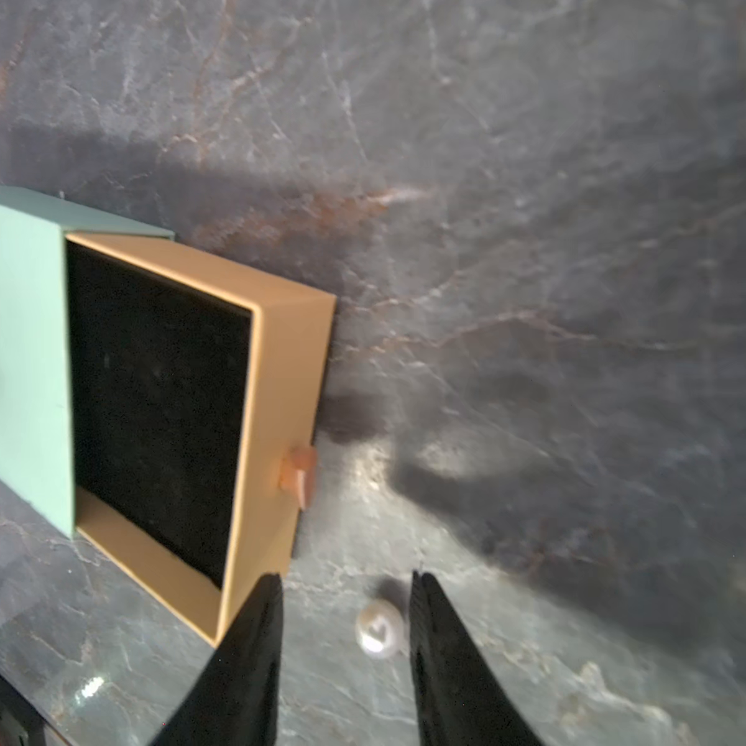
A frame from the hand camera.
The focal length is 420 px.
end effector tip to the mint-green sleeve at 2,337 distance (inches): 4.8
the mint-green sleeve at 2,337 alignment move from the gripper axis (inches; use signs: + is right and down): [-4.1, -1.5]
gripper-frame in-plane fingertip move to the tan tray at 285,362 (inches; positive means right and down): [-0.5, -1.8]
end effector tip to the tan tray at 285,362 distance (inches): 2.1
